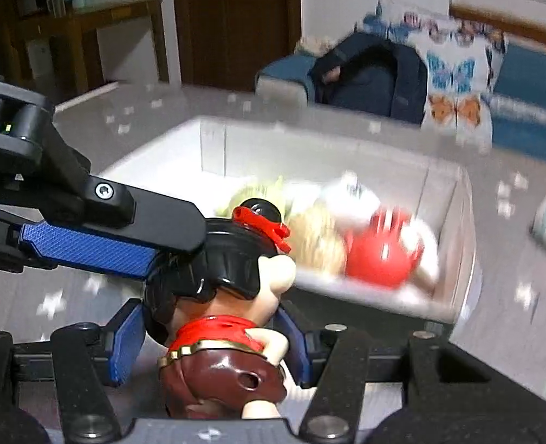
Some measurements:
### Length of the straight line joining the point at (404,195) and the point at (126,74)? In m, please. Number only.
2.896

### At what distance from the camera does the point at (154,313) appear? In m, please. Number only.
0.128

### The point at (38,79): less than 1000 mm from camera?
no

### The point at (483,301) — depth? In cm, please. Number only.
30.4

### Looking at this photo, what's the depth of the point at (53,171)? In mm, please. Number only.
94

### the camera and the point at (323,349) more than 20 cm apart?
no

